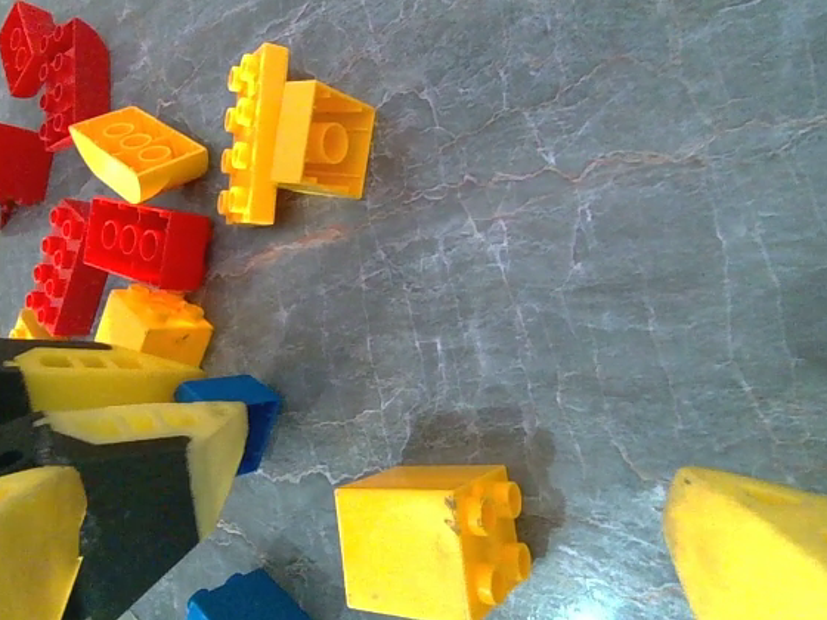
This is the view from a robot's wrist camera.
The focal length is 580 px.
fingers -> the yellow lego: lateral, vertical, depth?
0.5 inches right, 1.9 inches down, 1.2 inches forward
